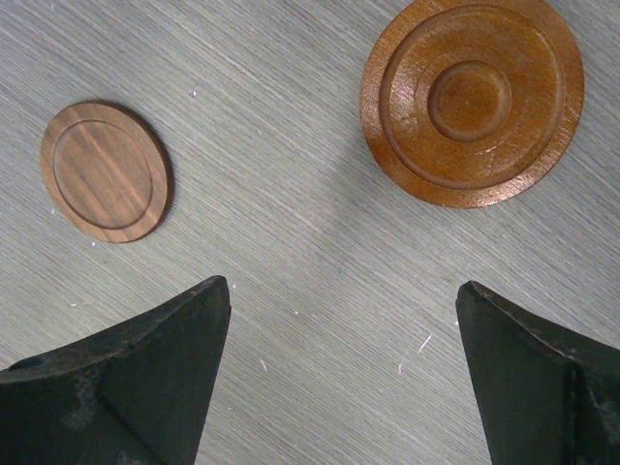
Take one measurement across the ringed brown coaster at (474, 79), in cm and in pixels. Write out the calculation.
True size: about 10.8 cm
Edges: (360, 104), (582, 104)
Apparent size = 582 - 360 = 222 px
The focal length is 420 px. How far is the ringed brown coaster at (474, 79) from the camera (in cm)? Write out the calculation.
Depth = focal length * true size / apparent size = 420 * 10.8 / 222 = 20.4 cm
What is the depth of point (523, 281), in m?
0.24
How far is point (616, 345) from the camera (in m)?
0.25
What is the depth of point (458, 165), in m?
0.22
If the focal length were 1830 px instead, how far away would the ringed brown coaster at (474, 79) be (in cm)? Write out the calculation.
Depth = focal length * true size / apparent size = 1830 * 10.8 / 222 = 89.0 cm
